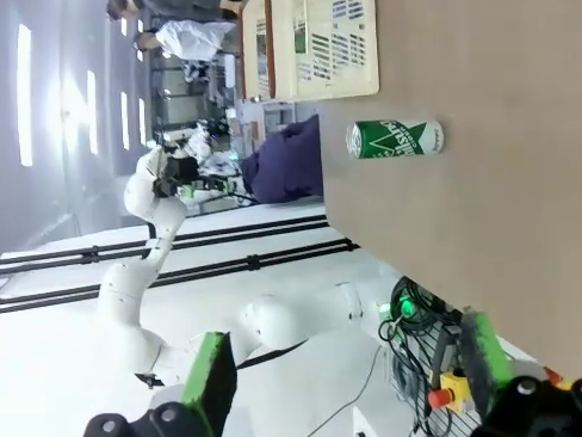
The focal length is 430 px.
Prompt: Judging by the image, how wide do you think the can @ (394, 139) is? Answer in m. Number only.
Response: 0.049

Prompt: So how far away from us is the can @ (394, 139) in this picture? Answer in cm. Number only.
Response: 56.7

